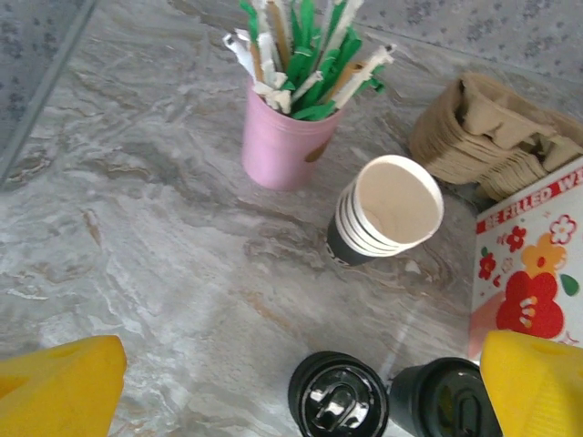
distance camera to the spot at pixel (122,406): 36.8 centimetres
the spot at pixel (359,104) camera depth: 56.3 centimetres
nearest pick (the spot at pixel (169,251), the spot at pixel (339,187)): the spot at pixel (169,251)
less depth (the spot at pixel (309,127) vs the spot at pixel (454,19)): the spot at pixel (309,127)
